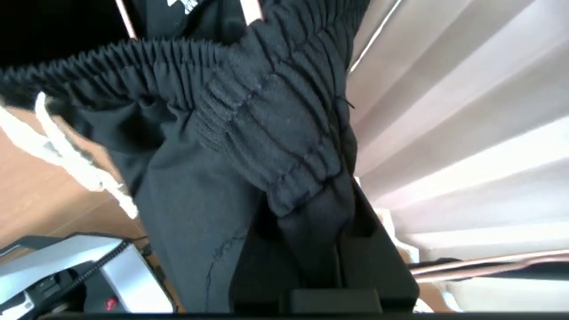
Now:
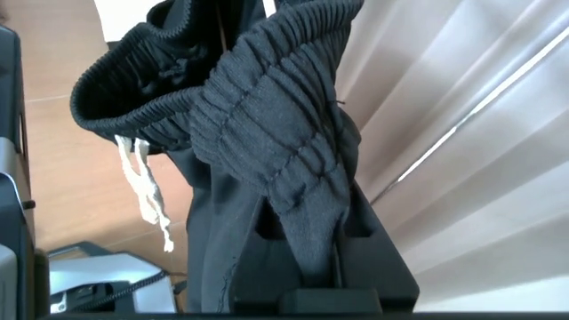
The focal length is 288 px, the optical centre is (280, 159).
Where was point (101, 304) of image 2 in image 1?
[70, 289]
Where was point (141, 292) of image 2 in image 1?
[109, 266]
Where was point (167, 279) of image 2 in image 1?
[132, 246]
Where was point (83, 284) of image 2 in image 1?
[42, 278]
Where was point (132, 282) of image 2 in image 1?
[95, 260]
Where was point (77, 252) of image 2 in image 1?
[20, 249]
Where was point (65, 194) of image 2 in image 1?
out of view
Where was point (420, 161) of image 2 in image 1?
[358, 62]
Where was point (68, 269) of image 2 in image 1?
[17, 269]
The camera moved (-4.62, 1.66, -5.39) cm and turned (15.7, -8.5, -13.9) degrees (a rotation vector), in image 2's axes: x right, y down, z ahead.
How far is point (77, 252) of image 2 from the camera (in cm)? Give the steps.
Same point in image 1: (20, 249)
Lens distortion: small
Corrected for the turn = (20, 249) rotated by (-15.7, 8.5, 13.9) degrees = (47, 265)
Parallax in x = 47 - 77 = -30 px
Pixels from centre = 47 - 280 = -233 px
Depth = (focal length · move right - pixels from centre · move ahead) / parallax = (288 · (-4.62) - (-233) · (-5.39)) / (-30) = (-1330.56 - 1255.87) / (-30) = -2586.43 / (-30) = 86.2 cm
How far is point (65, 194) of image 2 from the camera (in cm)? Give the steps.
Same point in image 1: out of view, so can't triangulate
Depth by eye ≈ 111.7 cm
